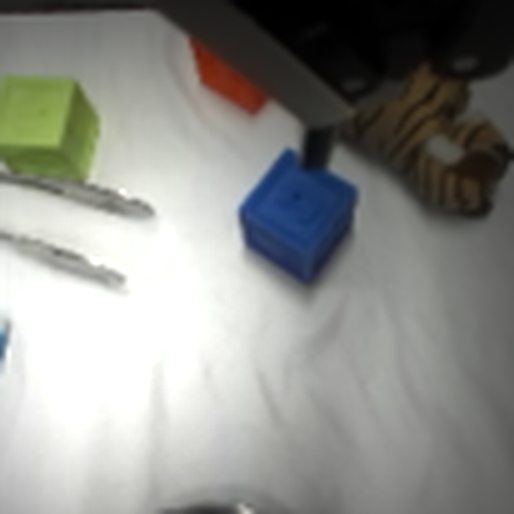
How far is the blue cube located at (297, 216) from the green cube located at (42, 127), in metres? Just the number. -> 0.188
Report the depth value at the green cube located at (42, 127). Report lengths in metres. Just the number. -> 0.415
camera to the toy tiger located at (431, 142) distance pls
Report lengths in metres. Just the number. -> 0.429
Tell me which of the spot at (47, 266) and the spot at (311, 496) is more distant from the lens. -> spot at (47, 266)
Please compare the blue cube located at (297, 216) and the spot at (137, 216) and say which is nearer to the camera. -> blue cube located at (297, 216)
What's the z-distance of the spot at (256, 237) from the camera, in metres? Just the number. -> 0.405
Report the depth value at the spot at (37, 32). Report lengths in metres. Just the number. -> 0.508
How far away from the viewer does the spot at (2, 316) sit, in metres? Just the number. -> 0.421
